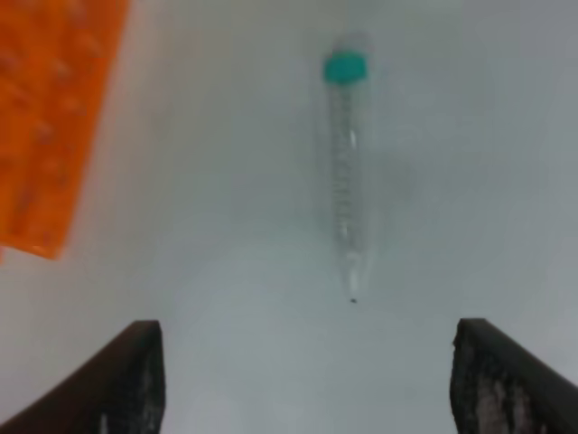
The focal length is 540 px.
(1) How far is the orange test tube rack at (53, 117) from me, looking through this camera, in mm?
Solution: Maybe 271 mm.
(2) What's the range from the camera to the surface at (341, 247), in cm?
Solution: Close to 27.6 cm.
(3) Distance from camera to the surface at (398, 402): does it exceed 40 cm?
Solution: no
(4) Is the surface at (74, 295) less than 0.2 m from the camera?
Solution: no
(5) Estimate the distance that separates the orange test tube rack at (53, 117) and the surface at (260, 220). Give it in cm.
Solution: Estimated: 11.4 cm.
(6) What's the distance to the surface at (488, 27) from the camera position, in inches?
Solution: 10.4 in from the camera.
